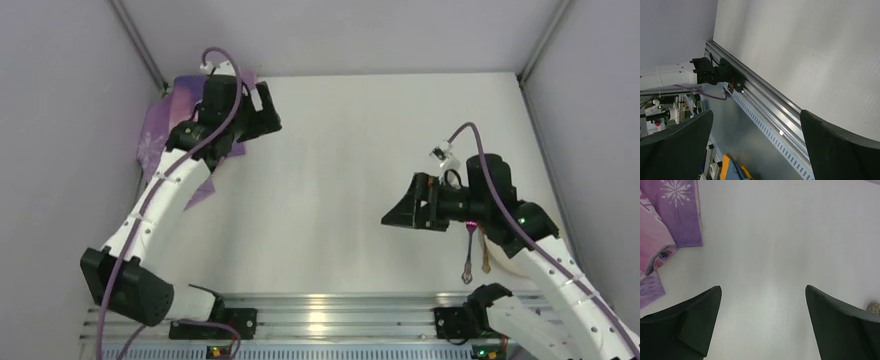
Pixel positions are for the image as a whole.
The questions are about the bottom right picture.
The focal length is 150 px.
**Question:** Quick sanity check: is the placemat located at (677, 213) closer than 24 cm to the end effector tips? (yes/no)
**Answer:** no

